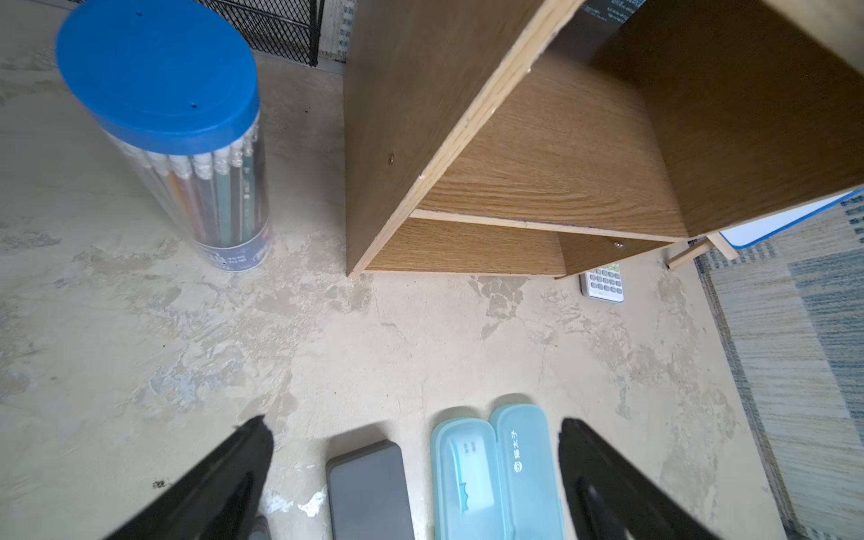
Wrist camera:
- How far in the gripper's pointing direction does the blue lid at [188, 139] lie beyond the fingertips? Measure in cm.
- About 7 cm.
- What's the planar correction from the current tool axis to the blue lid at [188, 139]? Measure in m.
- 0.10 m left, 0.07 m up.
